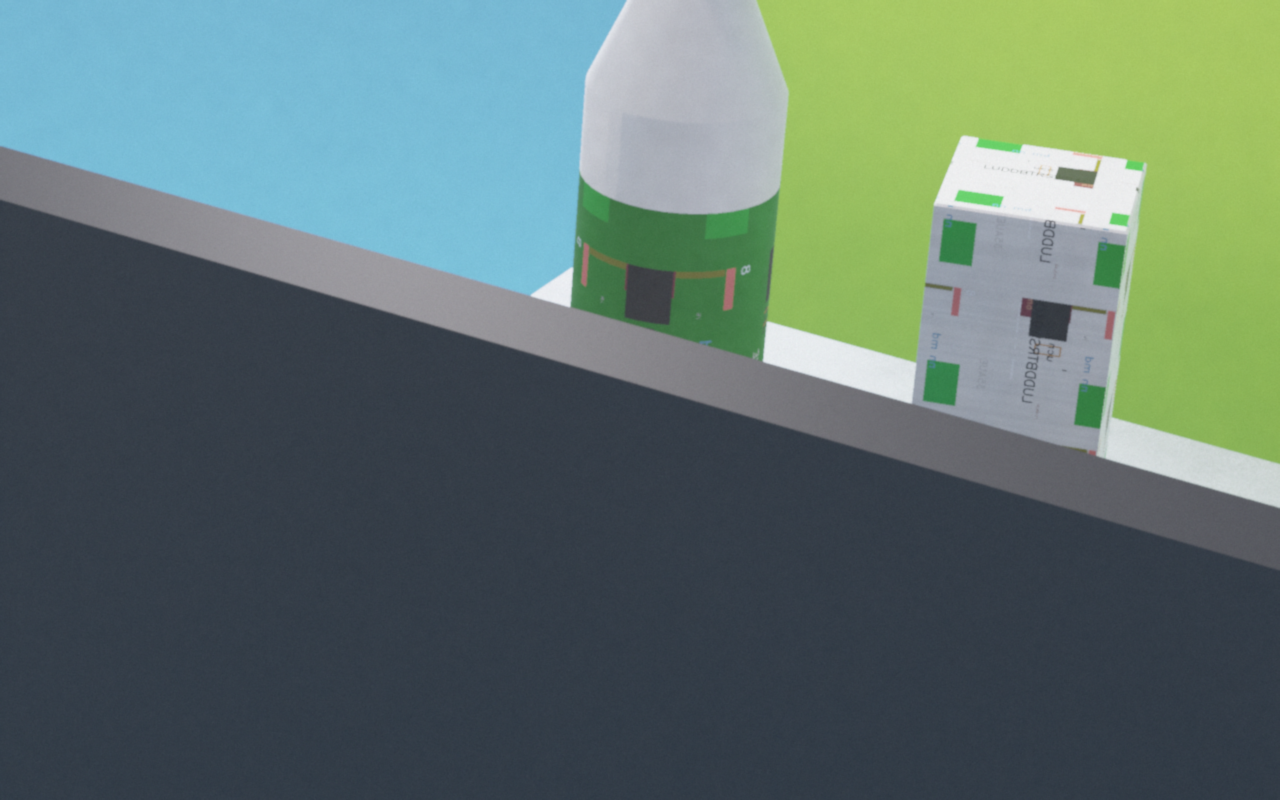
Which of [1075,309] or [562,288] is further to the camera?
[562,288]

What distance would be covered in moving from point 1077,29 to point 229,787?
1083mm

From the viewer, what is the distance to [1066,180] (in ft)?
4.205

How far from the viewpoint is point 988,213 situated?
125.2cm

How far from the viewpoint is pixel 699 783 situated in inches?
24.41

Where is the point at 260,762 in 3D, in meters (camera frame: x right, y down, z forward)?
(-0.068, 0.065, 0.665)

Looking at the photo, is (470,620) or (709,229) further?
(709,229)

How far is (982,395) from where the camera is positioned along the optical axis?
4.197ft

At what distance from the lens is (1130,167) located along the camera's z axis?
1.297 metres

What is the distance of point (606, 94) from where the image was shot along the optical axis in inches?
53.93

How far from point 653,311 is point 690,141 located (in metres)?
0.070

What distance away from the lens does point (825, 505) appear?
0.589 m

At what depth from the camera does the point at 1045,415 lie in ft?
4.190

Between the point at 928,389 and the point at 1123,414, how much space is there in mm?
485

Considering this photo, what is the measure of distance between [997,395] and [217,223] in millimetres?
664

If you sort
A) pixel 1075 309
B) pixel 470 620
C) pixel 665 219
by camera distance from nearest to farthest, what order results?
pixel 470 620, pixel 1075 309, pixel 665 219

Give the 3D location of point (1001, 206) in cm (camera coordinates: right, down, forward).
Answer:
(12.2, -6.5, 125.6)

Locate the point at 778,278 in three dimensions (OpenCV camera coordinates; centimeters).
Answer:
(6.7, -5.9, 181.4)

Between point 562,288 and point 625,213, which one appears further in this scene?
point 562,288

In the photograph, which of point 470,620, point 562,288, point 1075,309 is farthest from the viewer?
point 562,288

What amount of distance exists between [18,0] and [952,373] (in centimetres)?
258.1

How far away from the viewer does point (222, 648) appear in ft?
2.164

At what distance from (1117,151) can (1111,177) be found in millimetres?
422
